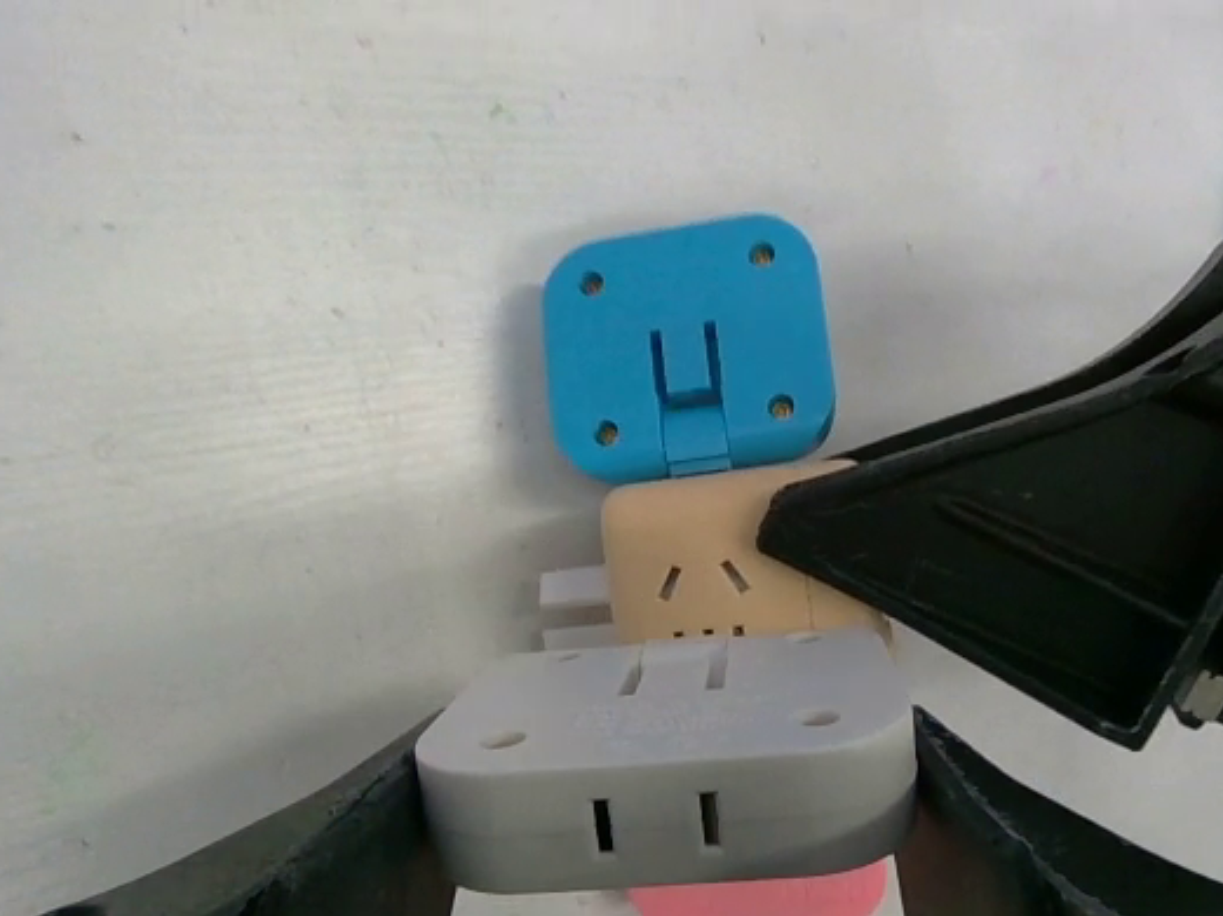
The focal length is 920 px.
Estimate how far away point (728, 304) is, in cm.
20.6
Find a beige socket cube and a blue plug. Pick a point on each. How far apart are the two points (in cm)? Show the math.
Beige socket cube: at (688, 574), depth ≈ 19.2 cm
Blue plug: at (688, 365), depth ≈ 20.5 cm
Difference across the image ≈ 4.7 cm
Depth difference = 20.5 − 19.2 = 1.3 cm
Total distance = √(difference across the image² + depth difference²) = √(4.7² + 1.3²) = 4.9 cm
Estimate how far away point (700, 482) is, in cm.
19.4
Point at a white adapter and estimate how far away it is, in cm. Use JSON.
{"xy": [696, 762], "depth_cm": 10.4}
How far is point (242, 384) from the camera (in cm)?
19.7
